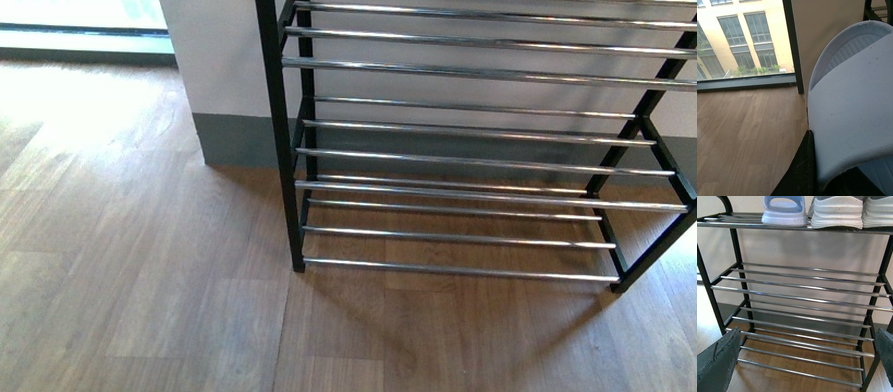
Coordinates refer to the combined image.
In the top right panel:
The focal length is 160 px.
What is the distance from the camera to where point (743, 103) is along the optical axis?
1022mm

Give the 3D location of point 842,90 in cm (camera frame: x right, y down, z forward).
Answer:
(2.4, -0.4, 8.1)

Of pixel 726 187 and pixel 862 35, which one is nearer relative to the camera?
pixel 862 35

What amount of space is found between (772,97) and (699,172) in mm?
522

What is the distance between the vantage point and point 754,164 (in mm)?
703

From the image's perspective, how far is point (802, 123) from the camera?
823 millimetres

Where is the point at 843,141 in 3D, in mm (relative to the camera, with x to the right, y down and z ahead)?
(20, 18, 65)

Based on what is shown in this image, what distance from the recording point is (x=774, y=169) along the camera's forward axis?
0.673 metres

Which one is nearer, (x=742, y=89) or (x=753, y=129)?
(x=753, y=129)

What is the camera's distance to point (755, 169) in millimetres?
689

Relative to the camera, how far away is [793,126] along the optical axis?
2.691 feet

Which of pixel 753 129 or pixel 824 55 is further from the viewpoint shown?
pixel 753 129

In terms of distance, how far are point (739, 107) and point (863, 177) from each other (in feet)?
3.332

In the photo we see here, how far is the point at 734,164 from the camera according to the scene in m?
0.726

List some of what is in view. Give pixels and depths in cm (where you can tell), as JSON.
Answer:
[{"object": "white slipper", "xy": [871, 106], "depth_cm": 6.6}, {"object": "floor-length window", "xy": [736, 40]}]

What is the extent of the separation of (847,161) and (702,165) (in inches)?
34.19

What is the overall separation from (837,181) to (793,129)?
0.759 m

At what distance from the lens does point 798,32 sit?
51.8 centimetres
